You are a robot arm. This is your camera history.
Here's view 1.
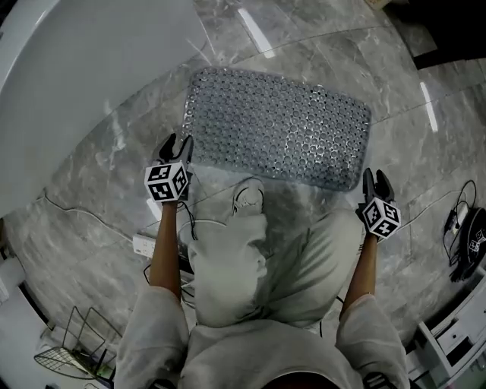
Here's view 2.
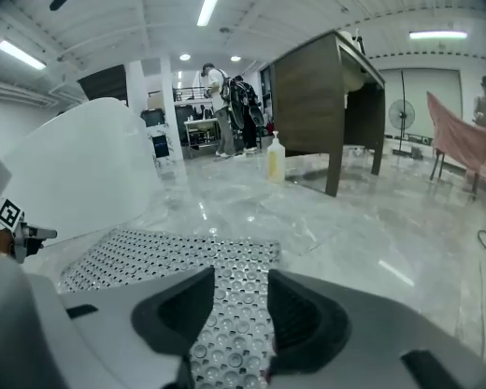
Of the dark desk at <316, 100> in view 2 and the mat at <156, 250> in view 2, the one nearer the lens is the mat.
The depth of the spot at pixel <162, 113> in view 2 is 2807 mm.
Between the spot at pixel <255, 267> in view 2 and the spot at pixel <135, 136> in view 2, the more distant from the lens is the spot at pixel <135, 136> in view 2.
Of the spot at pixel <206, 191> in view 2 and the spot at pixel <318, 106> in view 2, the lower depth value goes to the spot at pixel <318, 106> in view 2.
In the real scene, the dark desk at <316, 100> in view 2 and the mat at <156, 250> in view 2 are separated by 858 mm, point to point.
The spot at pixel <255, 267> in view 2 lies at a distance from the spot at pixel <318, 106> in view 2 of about 686 mm.
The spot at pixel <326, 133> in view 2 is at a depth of 547 mm.
